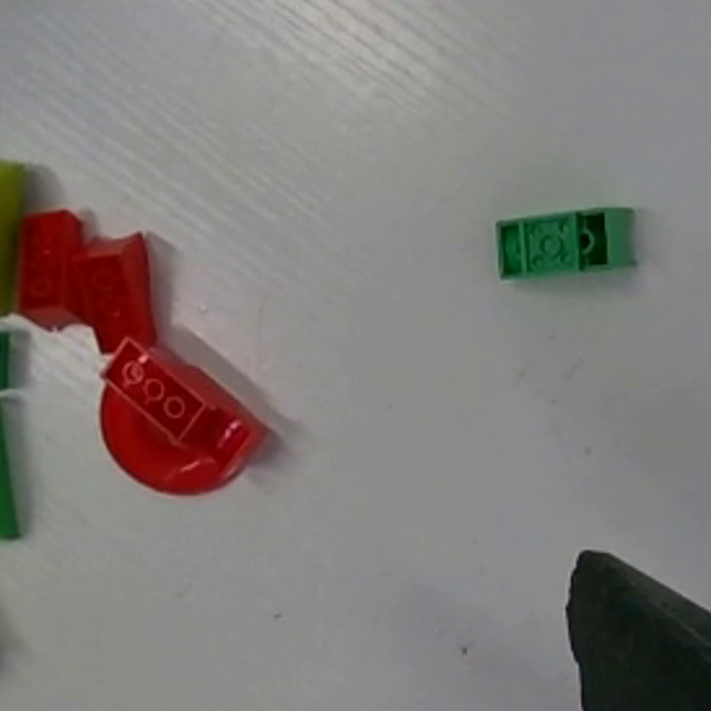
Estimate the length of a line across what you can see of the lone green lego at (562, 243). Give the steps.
Physical size ≈ 3.6 cm
Opposite edges: (496, 252), (635, 234)
Apparent size = sqrt((635 - 496)^2 + (252 - 234)^2) = 140 px
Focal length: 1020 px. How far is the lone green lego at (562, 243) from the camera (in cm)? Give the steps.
Depth = focal length * physical size / apparent size = 1020 * 3.6 / 140 = 26.2 cm
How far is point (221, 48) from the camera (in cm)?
29.5
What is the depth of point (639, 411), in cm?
28.3
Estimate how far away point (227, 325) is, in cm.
30.8
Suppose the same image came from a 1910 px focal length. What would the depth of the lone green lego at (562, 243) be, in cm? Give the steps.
Depth = focal length * physical size / apparent size = 1910 * 3.6 / 140 = 49.1 cm
